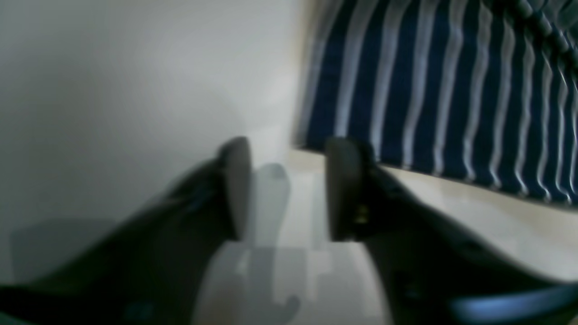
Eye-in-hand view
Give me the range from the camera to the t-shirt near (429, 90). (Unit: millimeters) Roughly 180 mm
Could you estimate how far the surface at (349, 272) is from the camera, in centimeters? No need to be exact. Roughly 15 cm
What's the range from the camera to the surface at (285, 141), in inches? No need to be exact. Roughly 6 in
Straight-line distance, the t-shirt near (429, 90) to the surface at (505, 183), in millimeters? Roughly 104 mm
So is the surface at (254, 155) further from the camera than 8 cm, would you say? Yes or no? Yes
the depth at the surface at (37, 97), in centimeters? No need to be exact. Roughly 12 cm
